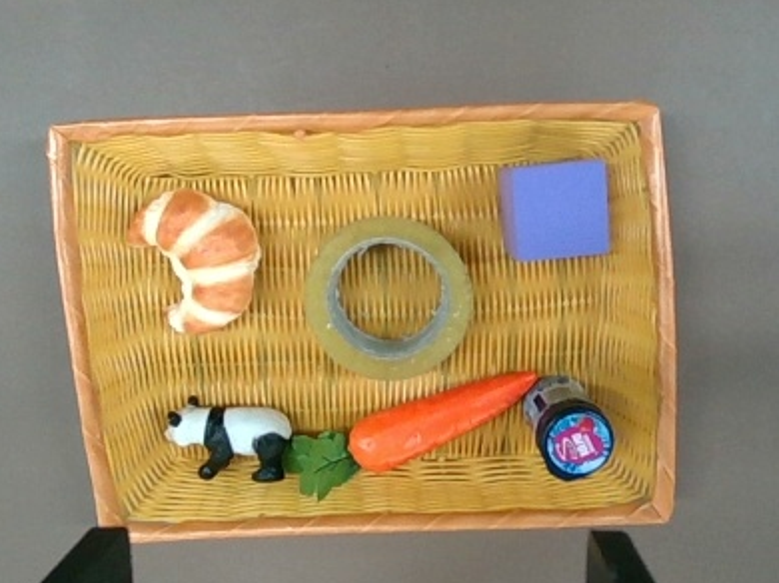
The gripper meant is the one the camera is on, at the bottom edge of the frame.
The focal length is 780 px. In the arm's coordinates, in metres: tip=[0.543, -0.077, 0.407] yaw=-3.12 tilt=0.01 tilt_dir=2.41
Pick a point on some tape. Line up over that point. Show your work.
Tape: pixel (364, 354)
Where the gripper would land: (390, 316)
Error right in the image ≈ -0.017 m
Error up in the image ≈ -0.019 m
Image right, in the arm's axes = (cos(yaw), sin(yaw)) = (cos(-3.12), sin(-3.12)) = (-1.000, -0.022)
Image up, in the arm's axes = (-sin(yaw), cos(yaw)) = (0.022, -1.000)
Move = error right · image right + error up · image up = -0.017 · (-1.000, -0.022) + (-0.019) · (0.022, -1.000) = (0.017, 0.019) m
Target = tip + move = (0.543, -0.077) + (0.017, 0.019) = (0.560, -0.058) m
Distance to move = √(0.017² + 0.019²) = 0.025 m
Lined up before moving (within 0.02 m)? 0.025 ≥ 0.02, so no
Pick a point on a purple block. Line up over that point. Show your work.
Purple block: pixel (554, 204)
Where the gripper would land: (390, 316)
Error right in the image ≈ 0.108 m
Error up in the image ≈ 0.080 m
Image right, in the arm's axes = (cos(yaw), sin(yaw)) = (cos(-3.12), sin(-3.12)) = (-1.000, -0.022)
Image up, in the arm's axes = (-sin(yaw), cos(yaw)) = (0.022, -1.000)
Move = error right · image right + error up · image up = 0.108 · (-1.000, -0.022) + 0.080 · (0.022, -1.000) = (-0.106, -0.082) m
Target = tip + move = (0.543, -0.077) + (-0.106, -0.082) = (0.437, -0.159) m
Distance to move = √((-0.106)² + (-0.082)²) = 0.134 m
Lined up before moving (within 0.02 m)? 0.134 ≥ 0.02, so no
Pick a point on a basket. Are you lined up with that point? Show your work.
Basket: pixel (590, 320)
Where the gripper would land: (390, 316)
Error right in the image ≈ 0.145 m
Error up in the image ≈ -0.005 m
Image right, in the arm's axes = (cos(yaw), sin(yaw)) = (cos(-3.12), sin(-3.12)) = (-1.000, -0.022)
Image up, in the arm's axes = (-sin(yaw), cos(yaw)) = (0.022, -1.000)
Move = error right · image right + error up · image up = 0.145 · (-1.000, -0.022) + (-0.005) · (0.022, -1.000) = (-0.145, 0.002) m
Target = tip + move = (0.543, -0.077) + (-0.145, 0.002) = (0.398, -0.075) m
Distance to move = √((-0.145)² + 0.002²) = 0.145 m
Lined up (within 0.02 m)? 0.145 ≥ 0.02, so no
